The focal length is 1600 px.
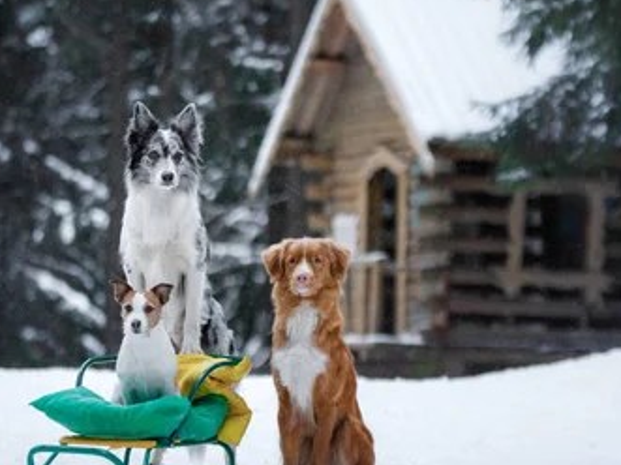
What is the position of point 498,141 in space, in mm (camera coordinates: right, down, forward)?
(2129, -1032, 18117)

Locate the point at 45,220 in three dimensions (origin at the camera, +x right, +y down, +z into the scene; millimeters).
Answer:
(-4901, -227, 29687)

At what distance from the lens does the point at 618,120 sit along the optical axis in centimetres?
1816

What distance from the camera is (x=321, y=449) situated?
8800 mm

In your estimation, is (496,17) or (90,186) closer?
(496,17)

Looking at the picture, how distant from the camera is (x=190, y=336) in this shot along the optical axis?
31.5 feet

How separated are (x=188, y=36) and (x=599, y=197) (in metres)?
8.96

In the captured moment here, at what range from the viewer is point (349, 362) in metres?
8.97

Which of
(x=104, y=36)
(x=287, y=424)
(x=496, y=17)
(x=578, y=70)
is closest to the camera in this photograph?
(x=287, y=424)

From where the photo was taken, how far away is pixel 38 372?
16.3 metres

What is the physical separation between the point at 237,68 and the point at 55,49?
3.64 metres

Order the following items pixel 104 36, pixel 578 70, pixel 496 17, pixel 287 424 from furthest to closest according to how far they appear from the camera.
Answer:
1. pixel 104 36
2. pixel 496 17
3. pixel 578 70
4. pixel 287 424

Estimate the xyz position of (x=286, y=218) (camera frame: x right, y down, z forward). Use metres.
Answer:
(-0.40, -0.23, 26.35)

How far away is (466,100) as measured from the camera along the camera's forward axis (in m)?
19.9

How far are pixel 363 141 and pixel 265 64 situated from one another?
5259 millimetres

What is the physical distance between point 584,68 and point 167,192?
1007 cm

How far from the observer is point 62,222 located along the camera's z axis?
29.7m

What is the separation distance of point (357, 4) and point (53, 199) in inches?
417

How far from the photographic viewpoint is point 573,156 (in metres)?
18.2

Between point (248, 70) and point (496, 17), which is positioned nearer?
point (496, 17)

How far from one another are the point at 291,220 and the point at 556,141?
24.4 feet

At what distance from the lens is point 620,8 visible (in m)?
15.8

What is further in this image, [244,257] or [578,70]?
[244,257]
